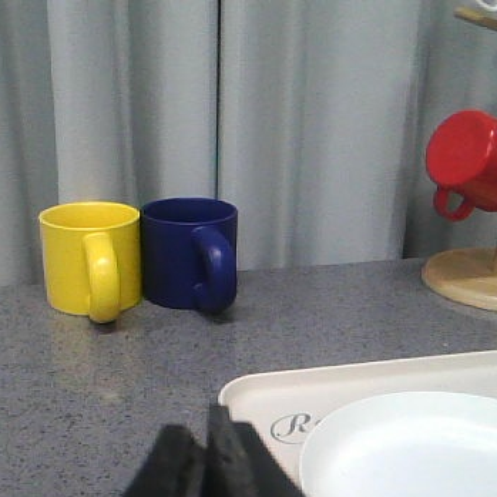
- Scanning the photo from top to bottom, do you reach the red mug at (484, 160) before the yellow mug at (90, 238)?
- yes
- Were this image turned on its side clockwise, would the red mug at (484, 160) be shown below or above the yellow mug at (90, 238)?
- below
